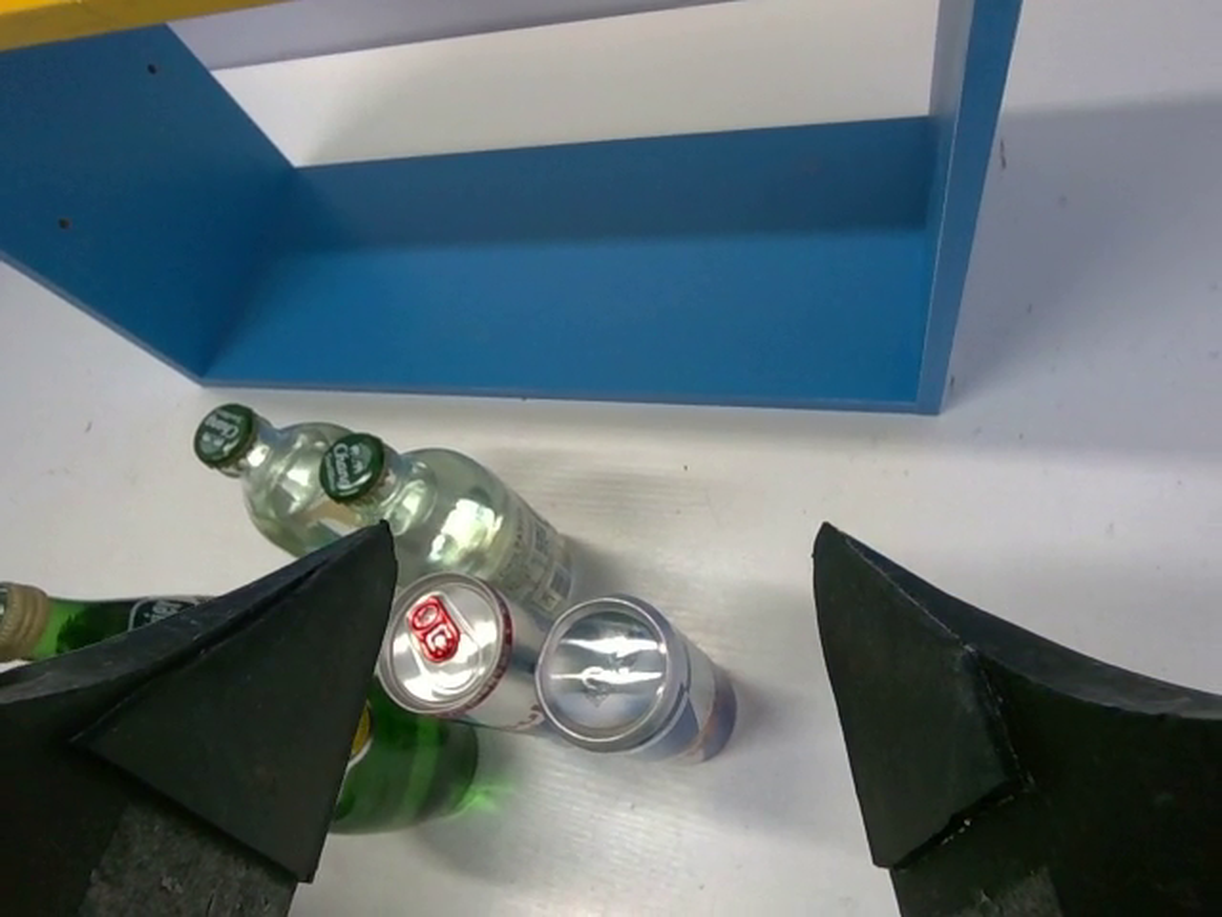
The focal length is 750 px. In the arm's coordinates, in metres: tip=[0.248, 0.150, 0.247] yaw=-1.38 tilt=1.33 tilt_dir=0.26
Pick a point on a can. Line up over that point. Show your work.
Can: pixel (625, 686)
Going straight down, the gripper lands at: (769, 700)
Offset right in the picture ≈ -0.028 m
Offset up in the picture ≈ -0.011 m
Picture right, in the arm's axes = (cos(yaw), sin(yaw)) = (cos(-1.38), sin(-1.38)) = (0.190, -0.982)
Picture up, in the arm's axes = (-sin(yaw), cos(yaw)) = (0.982, 0.190)
Move = offset right * picture right + offset up * picture up = -0.028 * (0.190, -0.982) + (-0.011) * (0.982, 0.190) = (-0.016, 0.025) m
Goal = tip + move = (0.248, 0.150) + (-0.016, 0.025) = (0.232, 0.175) m
Length of the move = sqrt((-0.016)^2 + 0.025^2) = 0.030 m
Lined up before moving (within 0.02 m)? 0.030 >= 0.02, so no
